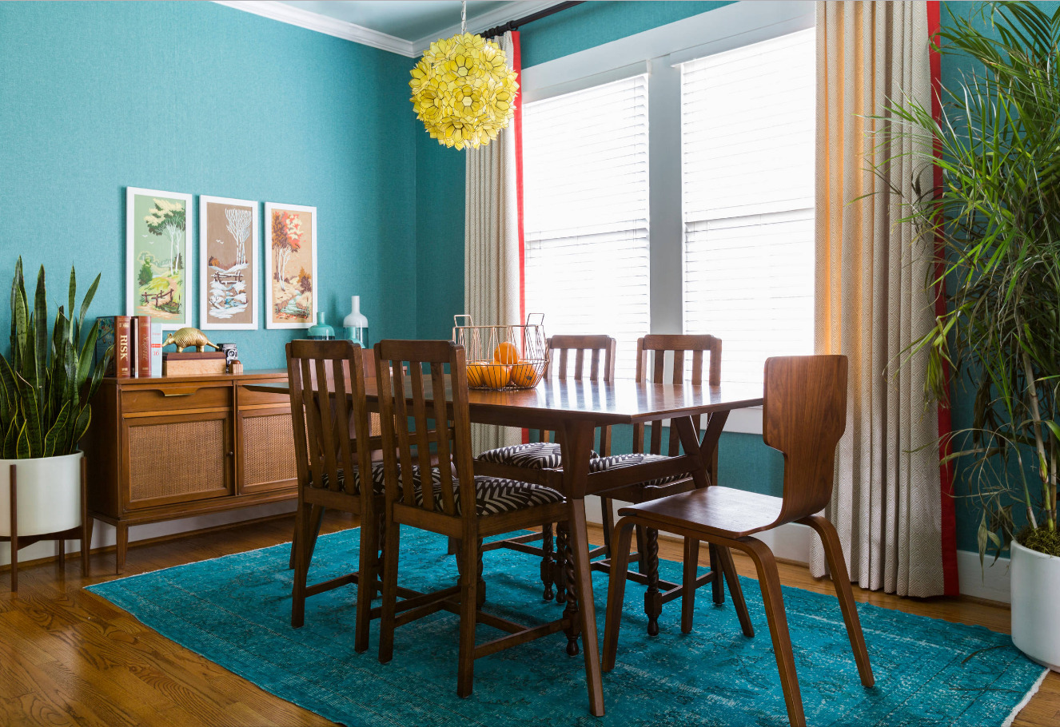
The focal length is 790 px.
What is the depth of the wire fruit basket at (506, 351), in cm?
268.2
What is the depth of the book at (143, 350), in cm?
362.7
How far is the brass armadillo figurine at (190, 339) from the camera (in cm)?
389.8
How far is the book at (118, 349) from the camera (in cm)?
357.4
